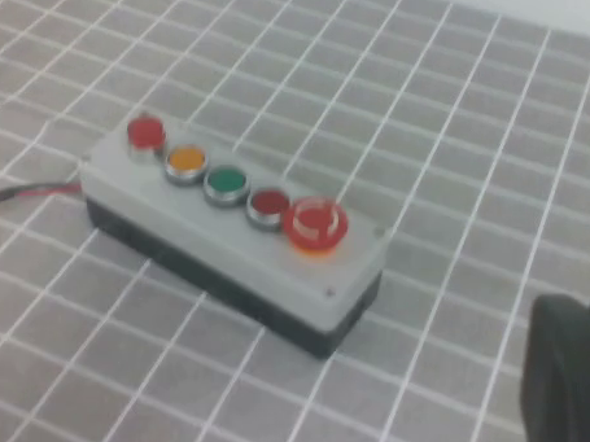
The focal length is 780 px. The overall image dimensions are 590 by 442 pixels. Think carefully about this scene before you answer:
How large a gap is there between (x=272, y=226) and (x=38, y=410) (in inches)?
6.95

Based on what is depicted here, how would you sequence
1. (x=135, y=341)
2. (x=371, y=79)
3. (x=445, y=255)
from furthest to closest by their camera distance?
(x=371, y=79) > (x=445, y=255) > (x=135, y=341)

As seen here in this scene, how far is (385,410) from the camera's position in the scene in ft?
1.560

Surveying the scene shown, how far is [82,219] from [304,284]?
0.201 meters

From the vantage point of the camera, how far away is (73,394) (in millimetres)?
475

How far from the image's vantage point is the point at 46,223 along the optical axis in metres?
0.569

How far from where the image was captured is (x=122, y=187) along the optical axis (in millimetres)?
507

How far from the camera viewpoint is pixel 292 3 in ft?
2.555

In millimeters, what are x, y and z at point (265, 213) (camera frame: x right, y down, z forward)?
(-18, -5, 475)

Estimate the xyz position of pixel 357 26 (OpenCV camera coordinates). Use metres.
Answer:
(0.060, -0.188, 0.754)

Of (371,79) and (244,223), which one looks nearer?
(244,223)

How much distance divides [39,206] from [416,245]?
0.914 ft

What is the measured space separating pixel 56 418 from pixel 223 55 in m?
0.376

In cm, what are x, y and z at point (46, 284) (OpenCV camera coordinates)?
(-16.8, 4.3, 53.1)

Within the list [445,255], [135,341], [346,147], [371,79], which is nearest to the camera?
[135,341]

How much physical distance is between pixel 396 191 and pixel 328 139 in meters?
0.077

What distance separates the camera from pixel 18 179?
0.598 m

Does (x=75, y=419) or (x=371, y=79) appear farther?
(x=371, y=79)

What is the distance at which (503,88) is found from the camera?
2.280ft

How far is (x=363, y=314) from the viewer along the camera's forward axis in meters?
0.523

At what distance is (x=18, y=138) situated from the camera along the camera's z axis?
2.069 ft

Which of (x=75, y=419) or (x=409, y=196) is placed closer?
(x=75, y=419)

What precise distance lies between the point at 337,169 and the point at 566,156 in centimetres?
18.6
